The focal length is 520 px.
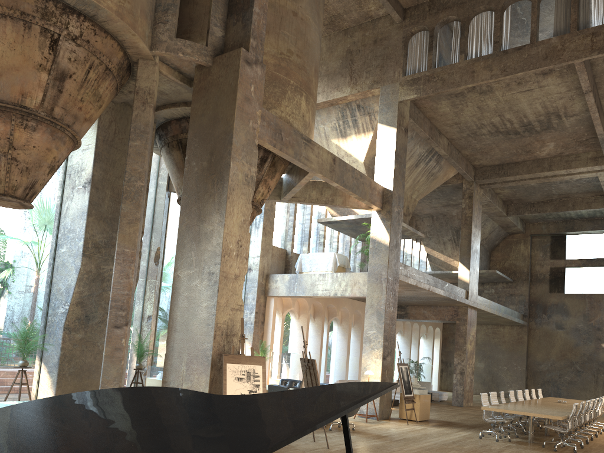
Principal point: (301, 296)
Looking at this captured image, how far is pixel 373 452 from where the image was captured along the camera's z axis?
357 inches

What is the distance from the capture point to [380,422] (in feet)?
43.3

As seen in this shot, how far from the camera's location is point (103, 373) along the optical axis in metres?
8.20

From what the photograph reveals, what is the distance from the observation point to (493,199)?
23116 mm

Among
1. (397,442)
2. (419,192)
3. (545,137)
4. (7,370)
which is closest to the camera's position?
(397,442)

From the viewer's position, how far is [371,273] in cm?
1429

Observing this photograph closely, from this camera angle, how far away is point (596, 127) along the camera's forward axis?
15.2 m

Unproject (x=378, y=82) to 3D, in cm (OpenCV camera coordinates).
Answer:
(221, -617, 1497)

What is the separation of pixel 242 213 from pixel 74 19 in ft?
12.1

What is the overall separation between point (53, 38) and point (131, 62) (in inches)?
60.9

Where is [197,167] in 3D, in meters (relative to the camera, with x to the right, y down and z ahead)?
(-1.74, -2.16, 8.65)

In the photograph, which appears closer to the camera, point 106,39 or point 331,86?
point 106,39

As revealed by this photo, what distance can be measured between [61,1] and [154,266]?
7258 mm

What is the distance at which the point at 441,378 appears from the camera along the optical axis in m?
29.5

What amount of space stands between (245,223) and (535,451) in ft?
24.6

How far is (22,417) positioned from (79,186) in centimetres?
977

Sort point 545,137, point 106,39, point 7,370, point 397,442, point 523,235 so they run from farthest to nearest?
1. point 7,370
2. point 523,235
3. point 545,137
4. point 397,442
5. point 106,39

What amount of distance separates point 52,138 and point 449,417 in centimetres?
1288

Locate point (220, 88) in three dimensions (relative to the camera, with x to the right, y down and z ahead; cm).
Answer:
(-134, -344, 857)

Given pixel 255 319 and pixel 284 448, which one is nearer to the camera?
pixel 284 448

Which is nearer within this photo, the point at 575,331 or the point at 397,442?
the point at 397,442

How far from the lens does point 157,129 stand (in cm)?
1156

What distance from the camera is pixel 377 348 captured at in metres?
13.9
